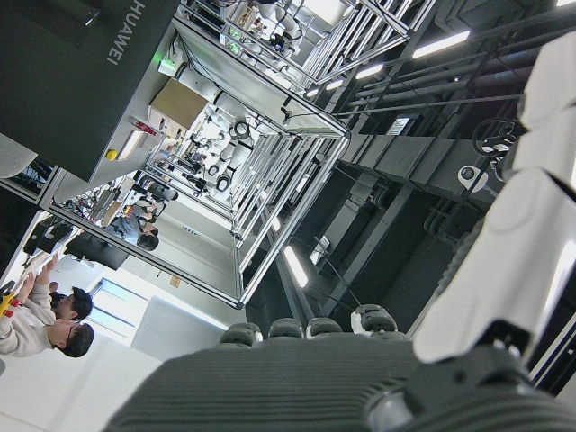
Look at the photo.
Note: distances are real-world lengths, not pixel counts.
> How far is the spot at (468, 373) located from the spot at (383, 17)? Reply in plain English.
Just about 94.7 inches.
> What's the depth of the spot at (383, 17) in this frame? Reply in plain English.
Roughly 88.1 inches from the viewpoint.
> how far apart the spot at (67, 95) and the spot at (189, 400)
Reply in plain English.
Approximately 26.7 inches.
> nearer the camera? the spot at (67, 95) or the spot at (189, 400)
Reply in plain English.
Going with the spot at (189, 400).
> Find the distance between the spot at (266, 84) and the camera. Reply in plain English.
Depth: 87.3 inches.
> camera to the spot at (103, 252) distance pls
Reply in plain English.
98.9 inches.
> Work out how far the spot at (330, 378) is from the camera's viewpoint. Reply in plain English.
Around 7.5 inches.
